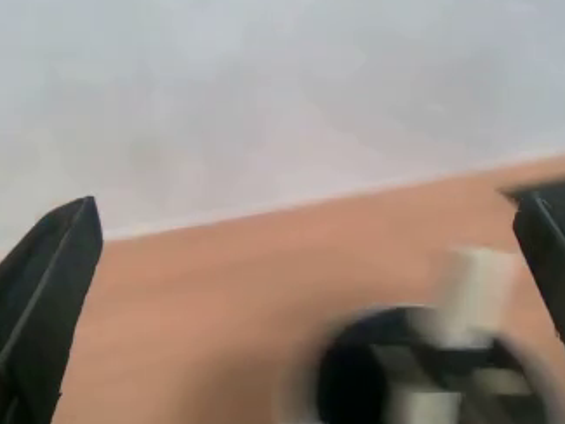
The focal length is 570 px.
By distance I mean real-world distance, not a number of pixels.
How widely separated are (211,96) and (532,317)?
48.5 cm

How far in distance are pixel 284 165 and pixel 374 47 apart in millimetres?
209

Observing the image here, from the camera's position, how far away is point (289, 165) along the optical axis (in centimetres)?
85.6

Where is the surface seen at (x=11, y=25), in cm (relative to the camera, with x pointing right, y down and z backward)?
(-30.0, -20.6, -62.5)

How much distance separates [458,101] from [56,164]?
60.6 cm

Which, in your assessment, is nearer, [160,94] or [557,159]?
[160,94]

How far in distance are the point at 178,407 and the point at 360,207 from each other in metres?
0.453

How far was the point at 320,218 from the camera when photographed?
2.740 ft

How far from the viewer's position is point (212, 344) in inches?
23.92

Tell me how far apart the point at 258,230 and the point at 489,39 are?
45.1 centimetres

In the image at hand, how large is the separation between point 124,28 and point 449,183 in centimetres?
57.3

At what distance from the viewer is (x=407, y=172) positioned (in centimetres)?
95.0

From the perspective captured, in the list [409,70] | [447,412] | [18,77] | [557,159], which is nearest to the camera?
[447,412]

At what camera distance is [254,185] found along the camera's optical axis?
33.42 inches

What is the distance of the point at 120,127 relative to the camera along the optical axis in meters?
0.731

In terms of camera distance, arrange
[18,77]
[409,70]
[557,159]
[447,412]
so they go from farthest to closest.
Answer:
[557,159] → [409,70] → [18,77] → [447,412]

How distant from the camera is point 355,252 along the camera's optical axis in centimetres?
76.9

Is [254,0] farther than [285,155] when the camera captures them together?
No

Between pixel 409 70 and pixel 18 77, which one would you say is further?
pixel 409 70

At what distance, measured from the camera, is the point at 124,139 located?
74.3 centimetres

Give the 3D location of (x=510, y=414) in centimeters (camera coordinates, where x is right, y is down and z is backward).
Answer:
(12.3, 11.0, -30.3)

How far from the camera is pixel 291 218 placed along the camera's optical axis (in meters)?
0.828

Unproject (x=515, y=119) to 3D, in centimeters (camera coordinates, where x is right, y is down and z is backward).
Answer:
(39.3, -15.6, -97.5)
